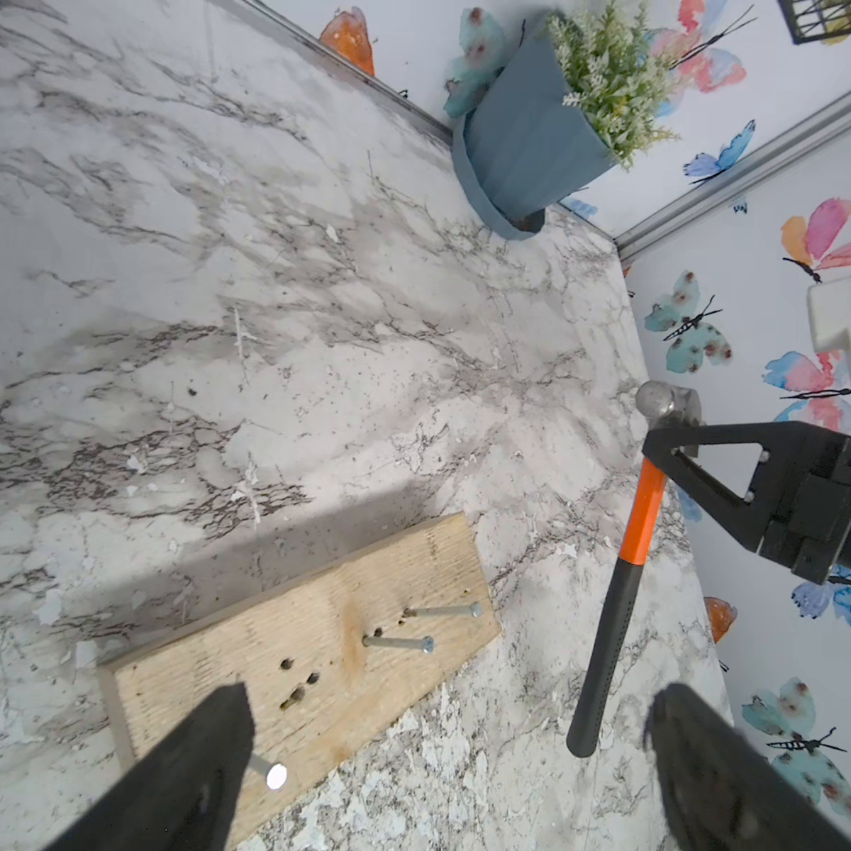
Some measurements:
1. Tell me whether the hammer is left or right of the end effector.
Right.
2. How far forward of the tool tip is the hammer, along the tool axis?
About 18.1 centimetres.
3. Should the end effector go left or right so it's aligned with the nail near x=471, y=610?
Right.
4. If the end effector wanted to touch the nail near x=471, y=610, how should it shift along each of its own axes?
Right by 1.6 centimetres, then down by 11.3 centimetres, then forward by 13.2 centimetres.
